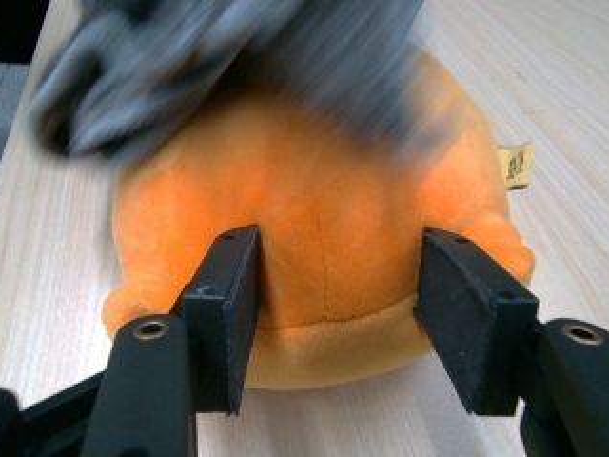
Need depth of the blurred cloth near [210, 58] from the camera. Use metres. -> 0.083
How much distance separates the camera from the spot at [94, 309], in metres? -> 0.165
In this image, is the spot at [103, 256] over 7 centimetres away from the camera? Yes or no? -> yes
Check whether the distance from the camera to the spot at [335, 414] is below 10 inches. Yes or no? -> yes
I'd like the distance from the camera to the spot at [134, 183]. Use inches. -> 4.4
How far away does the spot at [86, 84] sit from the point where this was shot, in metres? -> 0.091
